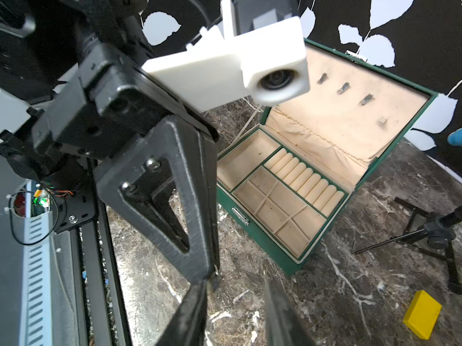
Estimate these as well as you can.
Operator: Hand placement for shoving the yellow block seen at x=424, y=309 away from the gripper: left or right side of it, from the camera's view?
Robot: left
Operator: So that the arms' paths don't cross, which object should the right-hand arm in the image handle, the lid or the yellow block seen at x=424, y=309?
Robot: the yellow block
